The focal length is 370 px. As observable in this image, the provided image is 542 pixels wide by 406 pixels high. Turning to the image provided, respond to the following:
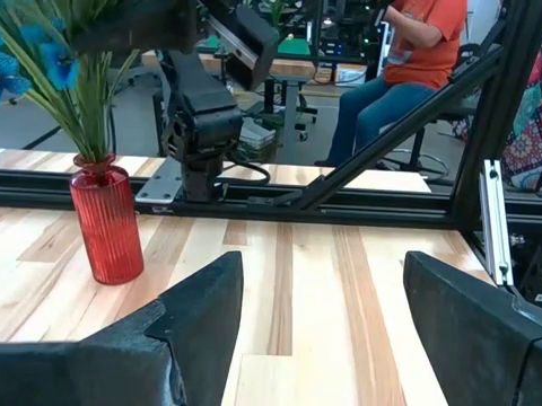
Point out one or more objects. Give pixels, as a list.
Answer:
- chair (454, 112)

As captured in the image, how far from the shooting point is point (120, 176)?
351 mm

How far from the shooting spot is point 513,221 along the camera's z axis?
1.608ft

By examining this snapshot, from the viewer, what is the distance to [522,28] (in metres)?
0.370

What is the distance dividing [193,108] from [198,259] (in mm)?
173

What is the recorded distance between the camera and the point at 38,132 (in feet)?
9.816

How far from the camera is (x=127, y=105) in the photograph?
12.123 ft

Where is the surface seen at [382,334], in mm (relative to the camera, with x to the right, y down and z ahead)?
(105, 124, 338)

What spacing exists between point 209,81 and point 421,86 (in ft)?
5.885

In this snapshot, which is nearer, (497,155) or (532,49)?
(532,49)

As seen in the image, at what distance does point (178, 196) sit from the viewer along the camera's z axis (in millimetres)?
508

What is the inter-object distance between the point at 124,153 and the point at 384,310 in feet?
8.732

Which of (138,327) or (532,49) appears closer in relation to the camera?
(138,327)

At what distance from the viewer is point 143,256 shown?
16.79 inches

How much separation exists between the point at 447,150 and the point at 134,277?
3127 mm

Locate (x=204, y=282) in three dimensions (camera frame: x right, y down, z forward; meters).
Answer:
(-0.015, 0.018, 0.084)

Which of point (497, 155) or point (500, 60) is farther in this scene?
point (497, 155)

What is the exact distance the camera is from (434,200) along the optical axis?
1.726 feet
